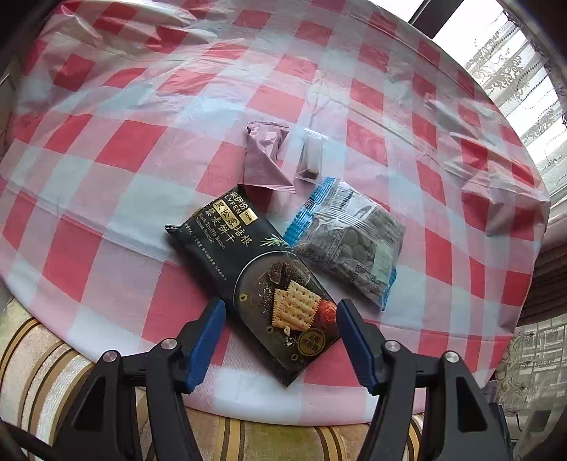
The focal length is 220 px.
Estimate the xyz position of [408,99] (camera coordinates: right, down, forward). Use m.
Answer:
(0.219, -0.248, 0.263)

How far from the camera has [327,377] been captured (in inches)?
5.25

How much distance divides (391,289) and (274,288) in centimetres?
10.8

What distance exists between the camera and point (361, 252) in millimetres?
151

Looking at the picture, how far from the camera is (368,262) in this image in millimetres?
151

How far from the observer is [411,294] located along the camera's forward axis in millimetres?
174

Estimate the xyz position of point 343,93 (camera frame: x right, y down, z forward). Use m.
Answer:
(0.089, -0.212, 0.242)

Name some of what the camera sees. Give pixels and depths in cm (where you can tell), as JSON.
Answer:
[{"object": "pink wrapper", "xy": [264, 159], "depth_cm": 14.5}, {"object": "small clear sachet", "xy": [310, 156]}, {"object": "red-checked table", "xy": [141, 149], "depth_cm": 15.0}, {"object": "black cracker packet", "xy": [262, 280], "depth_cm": 12.9}]

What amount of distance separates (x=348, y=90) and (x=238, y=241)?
0.915ft

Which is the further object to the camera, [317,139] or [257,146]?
[317,139]

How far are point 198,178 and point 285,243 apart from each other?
0.084m

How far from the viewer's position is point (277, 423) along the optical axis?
0.366 feet

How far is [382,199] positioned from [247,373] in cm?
19.2

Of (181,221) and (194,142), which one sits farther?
(194,142)

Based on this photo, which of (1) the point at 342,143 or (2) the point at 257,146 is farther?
(1) the point at 342,143

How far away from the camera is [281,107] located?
0.663ft

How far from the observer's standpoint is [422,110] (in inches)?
10.47

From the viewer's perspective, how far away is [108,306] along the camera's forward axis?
11.1 cm
